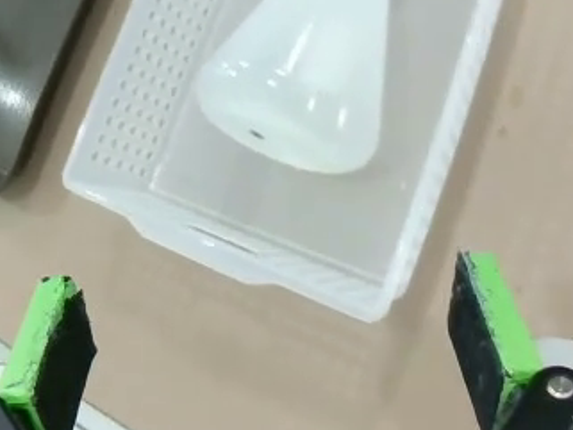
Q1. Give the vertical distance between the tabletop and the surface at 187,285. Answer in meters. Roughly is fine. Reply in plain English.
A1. Relative to the tabletop, the height of the surface at 187,285 is 0.00 m.

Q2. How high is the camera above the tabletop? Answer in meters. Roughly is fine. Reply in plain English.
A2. The lens's height over the tabletop is 0.37 m.

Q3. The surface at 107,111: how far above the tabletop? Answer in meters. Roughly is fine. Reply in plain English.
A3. The surface at 107,111 is 0.06 m above the tabletop.

